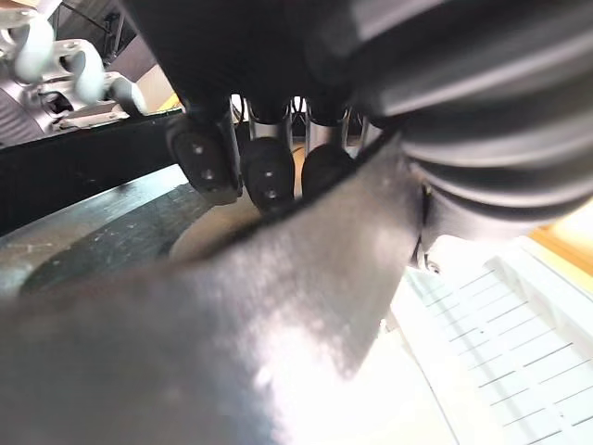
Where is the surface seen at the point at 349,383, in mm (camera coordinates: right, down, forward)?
(12, 40, 74)

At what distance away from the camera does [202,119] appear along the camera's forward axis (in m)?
0.085

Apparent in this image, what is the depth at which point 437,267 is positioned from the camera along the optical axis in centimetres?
10.7

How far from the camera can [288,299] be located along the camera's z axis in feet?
0.196

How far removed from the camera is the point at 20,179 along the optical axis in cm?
13.5

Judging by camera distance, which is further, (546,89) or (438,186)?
(438,186)

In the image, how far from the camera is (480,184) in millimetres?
64

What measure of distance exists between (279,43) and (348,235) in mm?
45

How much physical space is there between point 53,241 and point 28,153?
0.053 meters

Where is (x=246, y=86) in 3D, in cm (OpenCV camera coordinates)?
(-1.5, -3.9, 7.4)

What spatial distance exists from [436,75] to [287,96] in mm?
43

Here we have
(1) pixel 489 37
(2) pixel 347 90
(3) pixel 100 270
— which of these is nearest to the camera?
(1) pixel 489 37

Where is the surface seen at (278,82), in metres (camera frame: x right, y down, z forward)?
(-0.007, -0.039, 0.073)

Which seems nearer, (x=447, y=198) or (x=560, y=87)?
(x=560, y=87)

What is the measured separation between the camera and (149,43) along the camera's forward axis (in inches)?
2.37

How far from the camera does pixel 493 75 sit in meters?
0.044

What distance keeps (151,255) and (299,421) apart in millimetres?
84

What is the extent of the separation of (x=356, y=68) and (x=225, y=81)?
0.035 m

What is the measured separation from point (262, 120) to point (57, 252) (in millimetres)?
100

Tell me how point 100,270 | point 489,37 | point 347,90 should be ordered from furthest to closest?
point 100,270 → point 347,90 → point 489,37

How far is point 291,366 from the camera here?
0.063 m

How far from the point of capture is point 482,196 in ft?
0.217
